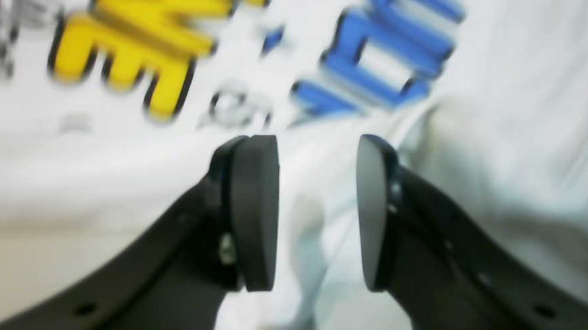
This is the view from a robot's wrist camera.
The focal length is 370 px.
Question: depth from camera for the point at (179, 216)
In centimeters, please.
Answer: Depth: 8.6 cm.

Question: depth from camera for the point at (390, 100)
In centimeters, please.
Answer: Depth: 21.2 cm.

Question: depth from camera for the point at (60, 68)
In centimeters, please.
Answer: Depth: 18.7 cm.

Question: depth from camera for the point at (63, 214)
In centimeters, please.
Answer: Depth: 17.3 cm.

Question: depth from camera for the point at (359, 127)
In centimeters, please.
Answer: Depth: 20.6 cm.

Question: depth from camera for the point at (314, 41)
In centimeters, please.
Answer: Depth: 21.2 cm.

